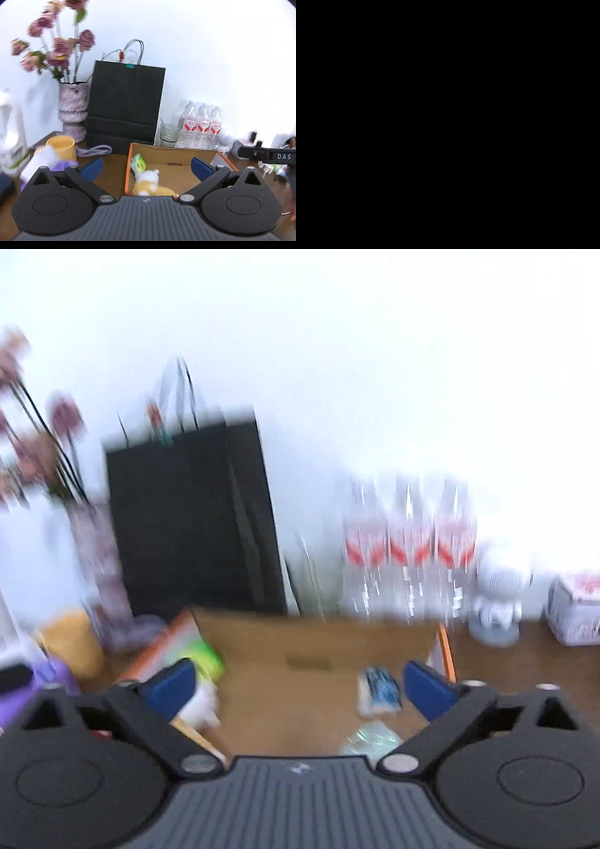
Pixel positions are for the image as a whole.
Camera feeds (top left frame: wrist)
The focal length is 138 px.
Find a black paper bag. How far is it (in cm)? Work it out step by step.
Position in the image: (126, 103)
Opposite edges: (116, 154), (130, 64)
Apparent size = sqrt((130 - 116)^2 + (154 - 64)^2) = 91 px
Physical size: about 32.1 cm
Depth = focal length * physical size / apparent size = 138 * 32.1 / 91 = 48.7 cm
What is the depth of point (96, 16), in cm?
48.9
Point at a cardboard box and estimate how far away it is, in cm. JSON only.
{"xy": [185, 157], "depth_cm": 46.9}
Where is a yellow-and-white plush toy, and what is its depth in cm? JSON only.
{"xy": [150, 182], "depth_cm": 29.1}
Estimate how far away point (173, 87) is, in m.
0.573
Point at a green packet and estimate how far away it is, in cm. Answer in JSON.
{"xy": [139, 163], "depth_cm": 38.6}
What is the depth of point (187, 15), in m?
0.483
